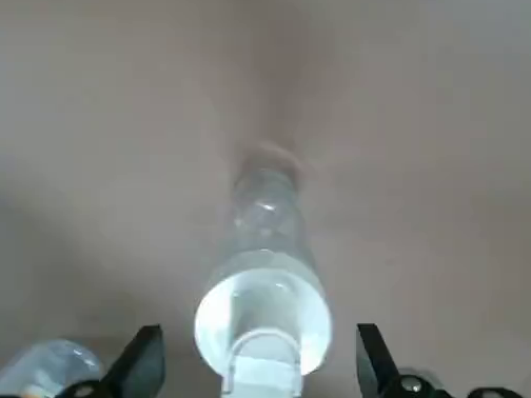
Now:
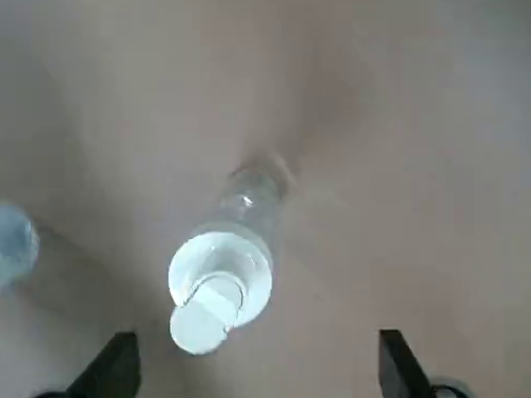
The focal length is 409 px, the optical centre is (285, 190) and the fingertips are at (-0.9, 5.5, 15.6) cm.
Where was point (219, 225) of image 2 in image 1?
[233, 265]
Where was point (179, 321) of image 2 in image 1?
out of view
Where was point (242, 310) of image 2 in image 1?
[303, 360]
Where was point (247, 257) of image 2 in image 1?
[277, 288]
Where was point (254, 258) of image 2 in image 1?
[287, 285]
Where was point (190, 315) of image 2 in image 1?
out of view
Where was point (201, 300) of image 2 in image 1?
[247, 378]
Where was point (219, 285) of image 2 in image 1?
[259, 347]
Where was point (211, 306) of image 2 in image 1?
[263, 379]
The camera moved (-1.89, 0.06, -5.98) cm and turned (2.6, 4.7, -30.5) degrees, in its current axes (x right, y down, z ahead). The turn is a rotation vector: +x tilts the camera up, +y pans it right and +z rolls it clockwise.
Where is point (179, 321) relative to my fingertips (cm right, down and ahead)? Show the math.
Match in image 1: out of view, so can't triangulate
Depth ≈ 20.3 cm
Right of the camera = (x − centre x) × depth / focal length = (179 − 285) × 20.3 / 409 = -5.3 cm
Down from the camera = (y − centre y) × depth / focal length = (321 − 190) × 20.3 / 409 = 6.5 cm
From the fingertips = (right, down, depth) − fingertips = (-5.3, 6.5, 20.3) − (-0.9, 5.5, 15.6) = (-4.4, 1.0, 4.7) cm
Between the fingers? no
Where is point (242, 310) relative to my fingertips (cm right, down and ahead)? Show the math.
Match in image 1: (303, 360)
Lens distortion: small
Corrected for the turn = (303, 360) rotated by (-2.6, -4.7, 30.5) degrees = (175, 359)
Disparity in x = 175 − 242 = -67 px
Pixels from centre = 175 − 285 = -110 px
Depth = (focal length × move right − pixels from centre × move ahead) / disparity = (409 × (-1.89) − (-110) × (-5.98)) / (-67) = (-773.01 − 657.8) / (-67) = -1430.81 / (-67) = 21.4 cm
Right of the camera = (x − centre x) × depth / focal length = (242 − 285) × 21.4 / 409 = -2.2 cm
Down from the camera = (y − centre y) × depth / focal length = (310 − 190) × 21.4 / 409 = 6.3 cm
From the fingertips = (right, down, depth) − fingertips = (-2.2, 6.3, 21.4) − (-0.9, 5.5, 15.6) = (-1.3, 0.8, 5.8) cm
Between the fingers? no
